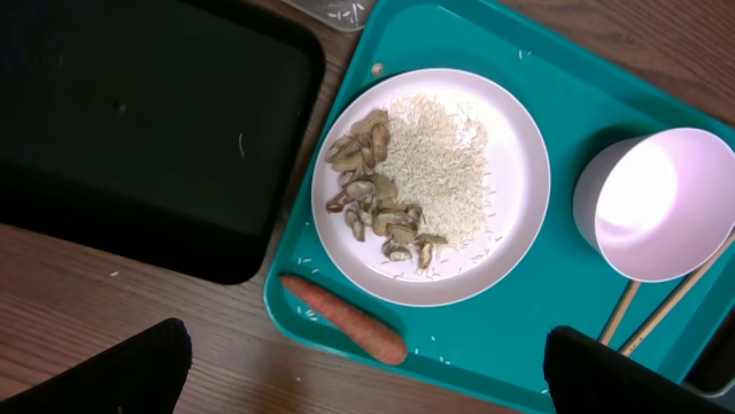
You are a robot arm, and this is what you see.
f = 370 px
- horizontal and vertical gripper correction for the black tray @ (141,79) (centimeters; positive means right and up): (-16.2, +3.8)
- the teal tray @ (593,105) offset above or below gripper aim (wrist camera) (centimeters; positive means up): +1.5
- sideways offset of the round white plate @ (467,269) from fingertips (centimeters; count right as positive): +8.6
- left or right from the fingertips to the teal tray @ (593,105): right
- the small white bowl @ (655,194) side-to-side offset from the gripper axis (centimeters; use signs: + is right): +25.0
- approach-axis distance from the jaw tips to the teal tray @ (593,105) (centimeters): 23.8
